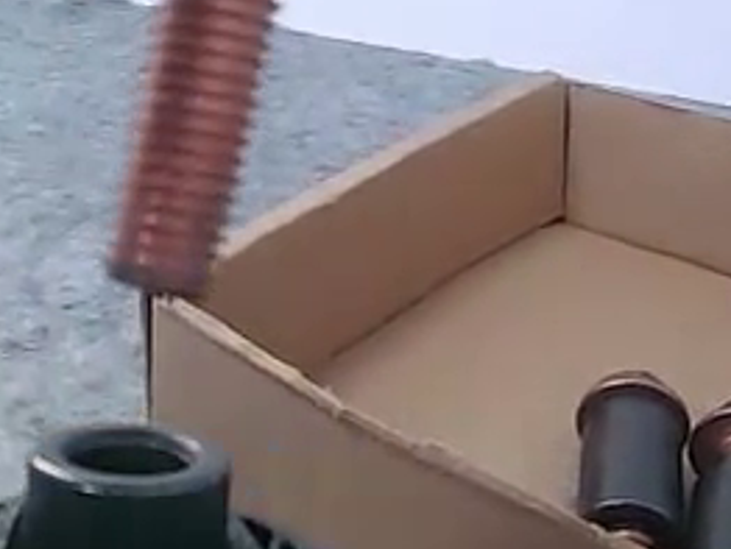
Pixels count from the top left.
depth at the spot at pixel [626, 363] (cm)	29.1
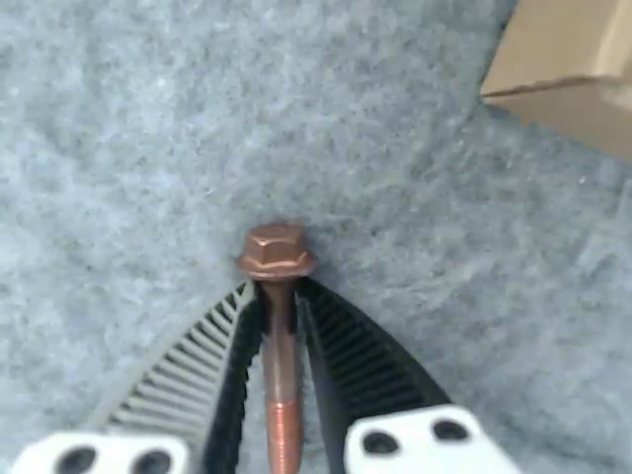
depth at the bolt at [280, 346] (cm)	11.5
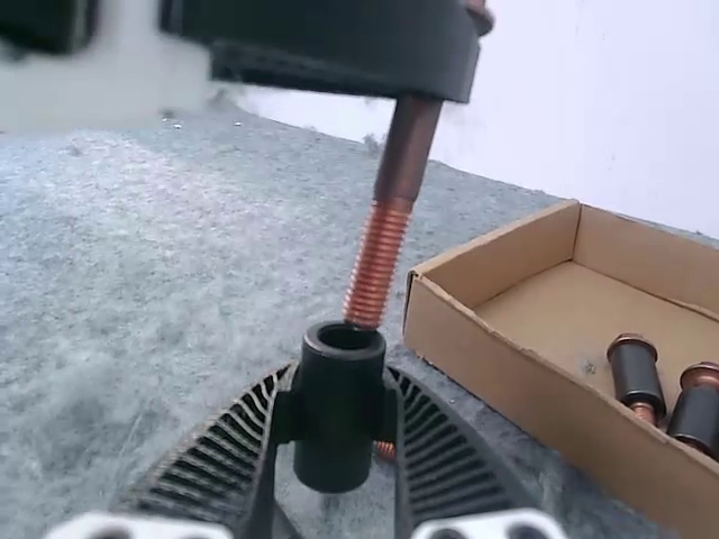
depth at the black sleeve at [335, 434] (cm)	10.8
